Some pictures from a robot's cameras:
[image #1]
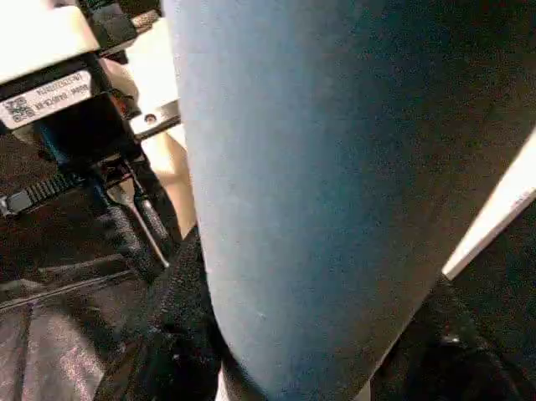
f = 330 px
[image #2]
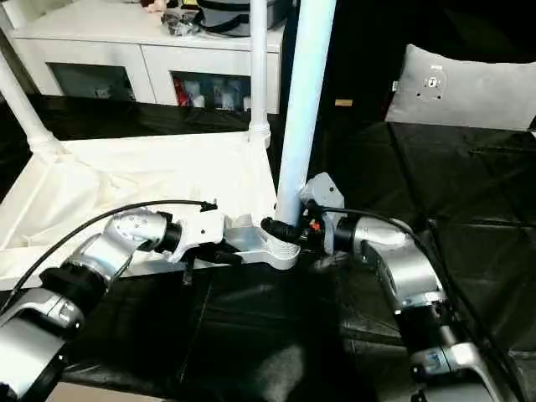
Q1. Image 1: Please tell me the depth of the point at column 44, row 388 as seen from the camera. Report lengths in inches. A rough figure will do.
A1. 8

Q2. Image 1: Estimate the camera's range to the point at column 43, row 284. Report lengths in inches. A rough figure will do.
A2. 11

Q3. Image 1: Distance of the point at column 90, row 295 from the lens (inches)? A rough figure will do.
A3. 10

